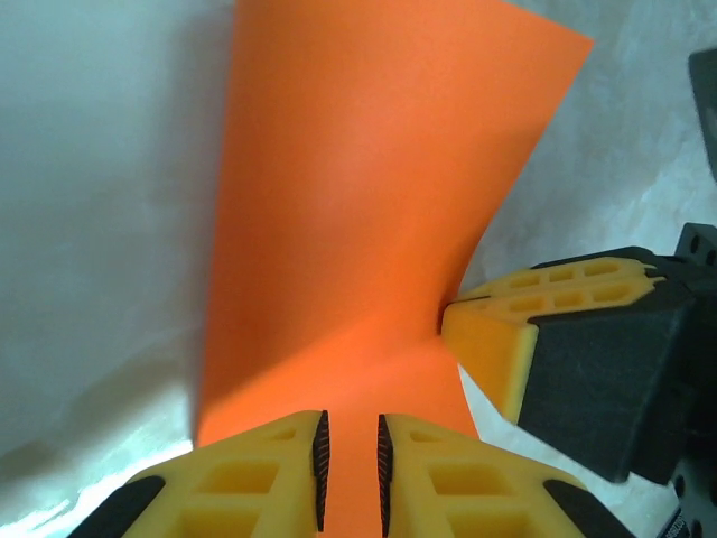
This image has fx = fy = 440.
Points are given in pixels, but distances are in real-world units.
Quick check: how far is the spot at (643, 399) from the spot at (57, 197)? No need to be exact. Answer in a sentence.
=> The distance is about 15 cm.
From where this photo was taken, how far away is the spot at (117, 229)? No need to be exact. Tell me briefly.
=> Looks like 9 cm.
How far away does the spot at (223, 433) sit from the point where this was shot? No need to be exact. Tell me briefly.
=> Approximately 11 cm.
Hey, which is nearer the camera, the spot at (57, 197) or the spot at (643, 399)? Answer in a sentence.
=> The nearer one is the spot at (57, 197).
